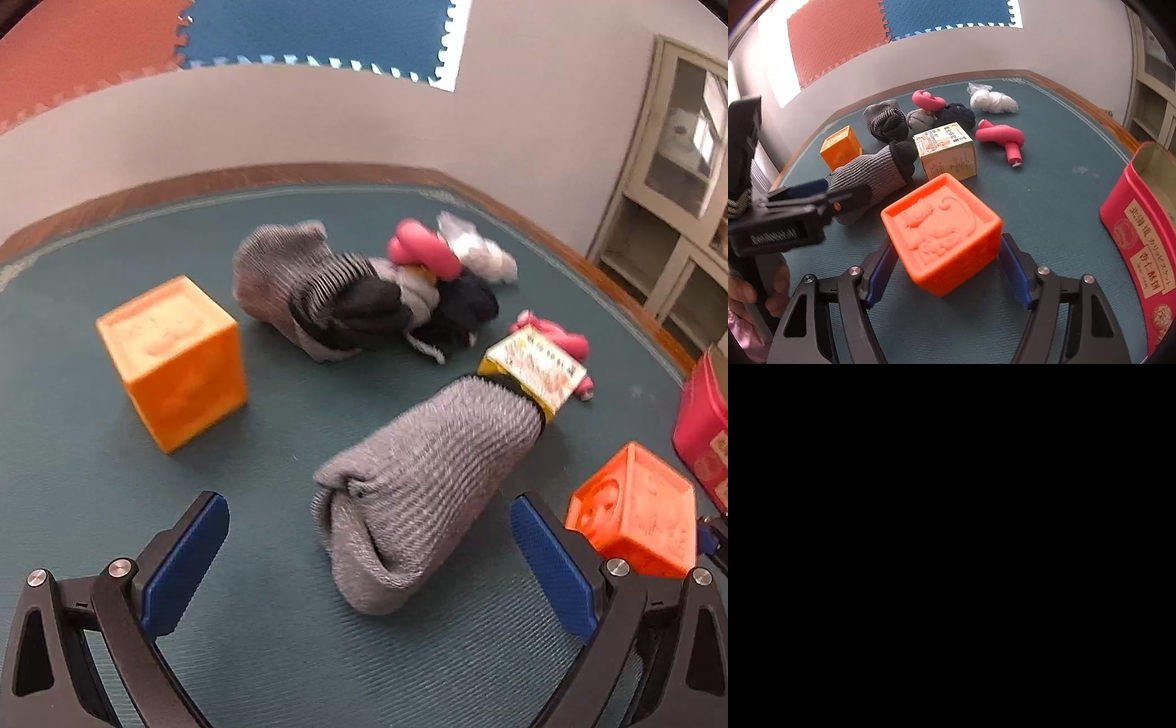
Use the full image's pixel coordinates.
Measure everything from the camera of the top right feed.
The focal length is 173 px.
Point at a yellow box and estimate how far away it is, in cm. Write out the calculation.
Location: (949, 153)
Edge pixels: (921, 162), (974, 146)
Span in pixels = √((974 − 921)² + (162 − 146)²) = 55 px
True span ≈ 5.0 cm
Distance = focal length × true span / span in pixels = 173 × 5.0 / 55 = 15.7 cm
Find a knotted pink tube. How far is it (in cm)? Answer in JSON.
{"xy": [1001, 137], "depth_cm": 17.6}
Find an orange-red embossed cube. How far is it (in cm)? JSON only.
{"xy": [941, 238], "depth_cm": 8.6}
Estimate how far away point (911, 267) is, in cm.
7.6
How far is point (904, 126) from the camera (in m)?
0.206
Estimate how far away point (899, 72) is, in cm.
60.5
